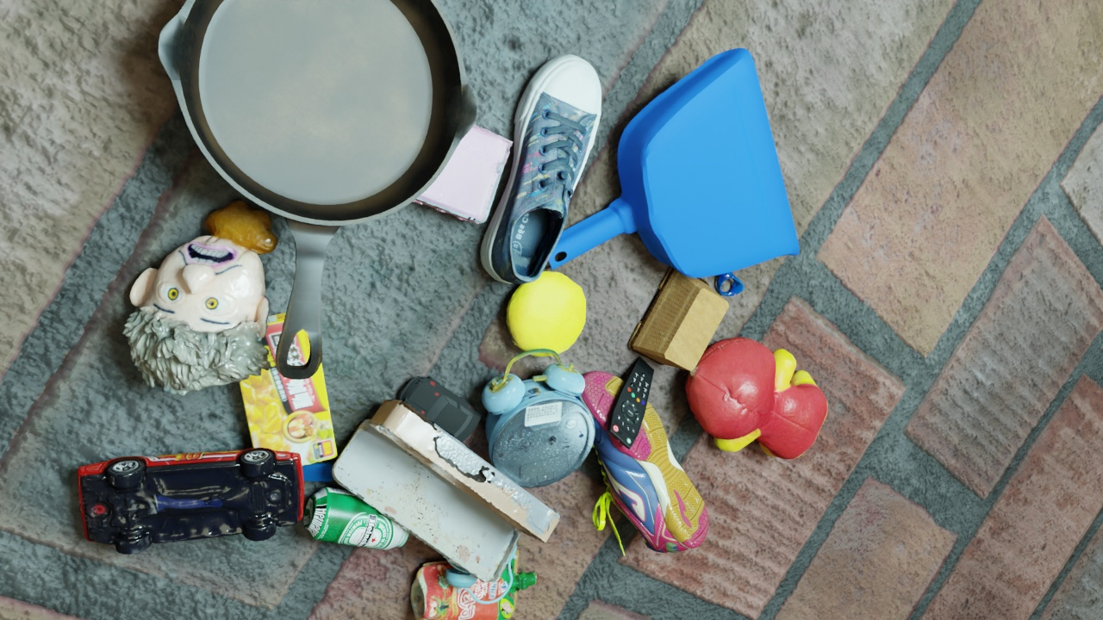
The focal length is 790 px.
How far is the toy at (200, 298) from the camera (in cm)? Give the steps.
Edge pixels: (225, 205), (224, 384)
Physical span across the view ≈ 15.2 cm
Apparent span = √((225 − 224)² + (384 − 205)²) = 179 px
Depth = focal length × physical span ÷ apparent span = 790 × 15.2 ÷ 179 = 67.1 cm
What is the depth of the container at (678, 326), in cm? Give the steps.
Edge pixels: (703, 280), (657, 362)
Physical span across the view ≈ 10.8 cm
Apparent span = √((703 − 657)² + (362 − 280)²) = 94 px
Depth = focal length × physical span ÷ apparent span = 790 × 10.8 ÷ 94 = 90.8 cm
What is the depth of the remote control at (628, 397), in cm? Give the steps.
Edge pixels: (645, 361), (618, 441)
Physical span across the view ≈ 9.5 cm
Apparent span = √((645 − 618)² + (441 − 361)²) = 84 px
Depth = focal length × physical span ÷ apparent span = 790 × 9.5 ÷ 84 = 89.3 cm
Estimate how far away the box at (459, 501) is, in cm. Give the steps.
Edge pixels: (369, 418), (544, 542)
Physical span across the view ≈ 21.7 cm
Apparent span = √((544 − 369)² + (542 − 418)²) = 214 px
Depth = focal length × physical span ÷ apparent span = 790 × 21.7 ÷ 214 = 80.1 cm
